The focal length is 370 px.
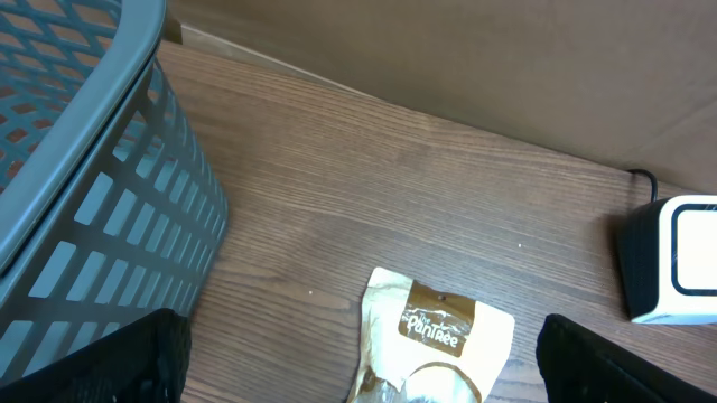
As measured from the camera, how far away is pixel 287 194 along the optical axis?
43.4 cm

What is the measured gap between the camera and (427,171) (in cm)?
44.7

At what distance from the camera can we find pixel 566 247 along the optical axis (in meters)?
0.414

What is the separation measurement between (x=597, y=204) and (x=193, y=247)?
0.447 m

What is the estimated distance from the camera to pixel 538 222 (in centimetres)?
42.5

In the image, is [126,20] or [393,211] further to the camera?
[393,211]

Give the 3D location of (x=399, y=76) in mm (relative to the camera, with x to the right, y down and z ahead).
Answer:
(50, -161, 465)

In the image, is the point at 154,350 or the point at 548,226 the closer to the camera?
the point at 154,350

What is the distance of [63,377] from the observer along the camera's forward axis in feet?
0.198

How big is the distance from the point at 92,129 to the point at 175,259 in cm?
16.1

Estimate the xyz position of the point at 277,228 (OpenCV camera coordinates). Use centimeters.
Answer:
(-9.5, 3.0, 41.8)

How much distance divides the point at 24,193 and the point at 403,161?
37.0 cm

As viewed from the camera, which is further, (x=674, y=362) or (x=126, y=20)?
(x=674, y=362)

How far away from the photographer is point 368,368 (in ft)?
1.149

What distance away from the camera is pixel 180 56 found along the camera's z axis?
1.663 ft

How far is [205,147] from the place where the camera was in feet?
1.492

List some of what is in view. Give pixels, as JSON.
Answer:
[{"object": "grey mesh basket", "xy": [77, 191]}]

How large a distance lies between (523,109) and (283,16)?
0.317 meters
